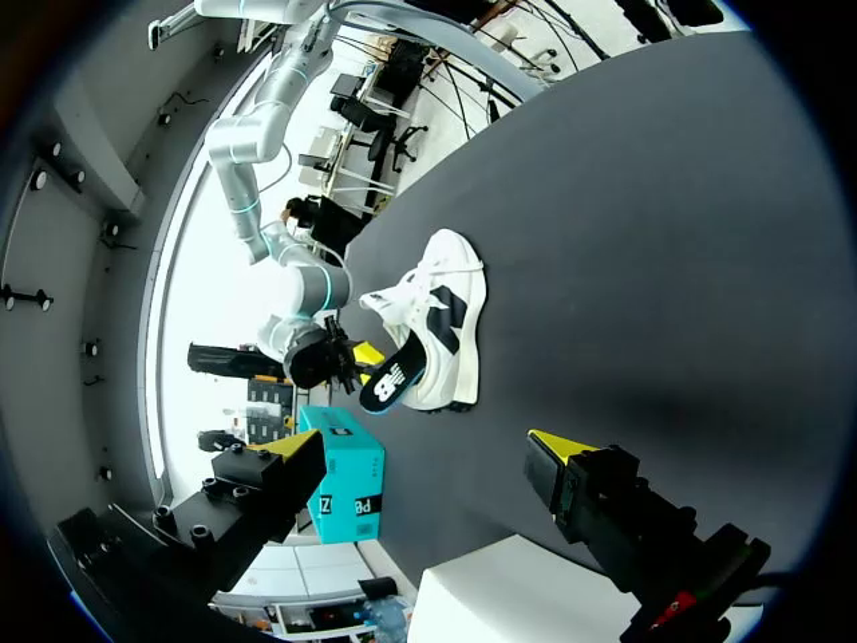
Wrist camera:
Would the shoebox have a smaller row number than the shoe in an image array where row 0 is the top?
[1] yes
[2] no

[2] no

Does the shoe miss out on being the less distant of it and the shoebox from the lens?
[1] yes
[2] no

[2] no

